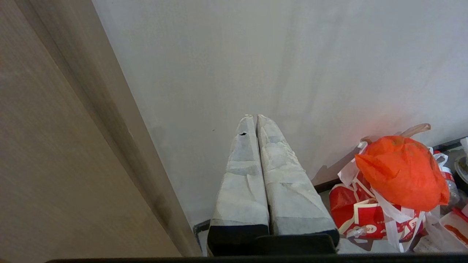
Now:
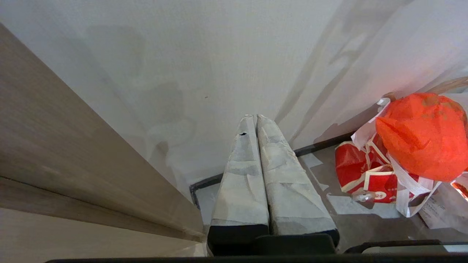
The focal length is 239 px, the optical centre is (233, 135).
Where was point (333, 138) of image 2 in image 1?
[326, 183]
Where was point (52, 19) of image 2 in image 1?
[124, 66]
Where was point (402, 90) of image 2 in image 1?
[375, 135]
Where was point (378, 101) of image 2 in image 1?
[358, 145]
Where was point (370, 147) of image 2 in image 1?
[356, 185]
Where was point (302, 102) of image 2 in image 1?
[291, 140]
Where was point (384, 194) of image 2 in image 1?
[374, 227]
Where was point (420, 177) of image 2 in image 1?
[402, 207]
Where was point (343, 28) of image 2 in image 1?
[311, 80]
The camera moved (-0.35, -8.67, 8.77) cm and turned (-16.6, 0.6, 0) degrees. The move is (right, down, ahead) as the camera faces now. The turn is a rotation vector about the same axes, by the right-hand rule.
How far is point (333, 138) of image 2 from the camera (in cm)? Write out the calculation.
In image 1: (326, 183)
Lens distortion: small
With the camera's turn undone = (326, 183) rotated by (16.6, -0.6, 0) degrees = (322, 113)
Parallax in y = 113 − 138 = -25 px
Pixels from centre = 113 − 135 = -22 px
Depth = (focal length × move down − pixels from centre × move ahead) / parallax = (239 × (-8.67) − (-22) × 8.77) / (-25) = (-2072.13 − (-192.94)) / (-25) = -1879.19 / (-25) = 75.2 cm
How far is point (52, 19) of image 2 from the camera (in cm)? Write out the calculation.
In image 1: (124, 66)
Lens distortion: small
With the camera's turn undone = (124, 66) rotated by (16.6, -0.6, 0) degrees = (105, -19)
Parallax in x = 105 − 52 = 53 px
Pixels from centre = 105 − 233 = -128 px
Depth = (focal length × move right − pixels from centre × move ahead) / parallax = (239 × (-0.35) − (-128) × 8.77) / 53 = (-83.65 − (-1122.56)) / 53 = 1038.91 / 53 = 19.6 cm
